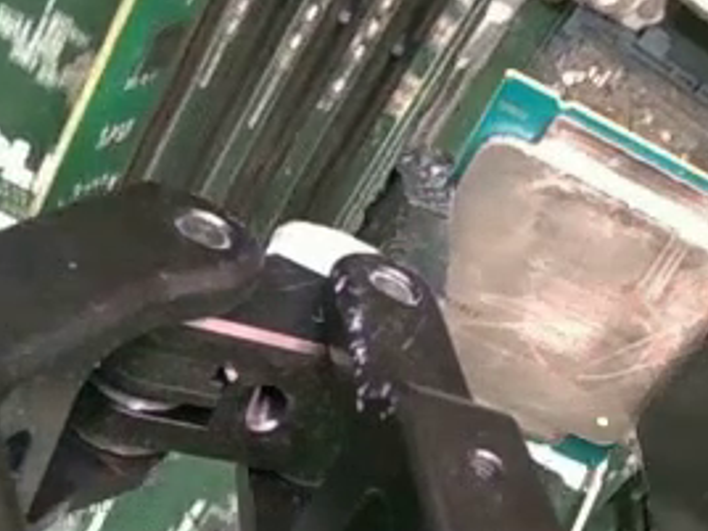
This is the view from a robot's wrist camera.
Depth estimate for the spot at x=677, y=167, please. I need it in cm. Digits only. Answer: 13.7
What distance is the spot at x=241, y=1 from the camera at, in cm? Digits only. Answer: 18.1
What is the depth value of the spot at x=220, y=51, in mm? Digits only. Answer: 186
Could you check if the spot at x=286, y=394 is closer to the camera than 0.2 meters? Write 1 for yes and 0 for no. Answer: 1
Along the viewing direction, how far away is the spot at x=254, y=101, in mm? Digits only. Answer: 190
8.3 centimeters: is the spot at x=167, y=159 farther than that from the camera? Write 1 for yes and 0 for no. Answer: 1
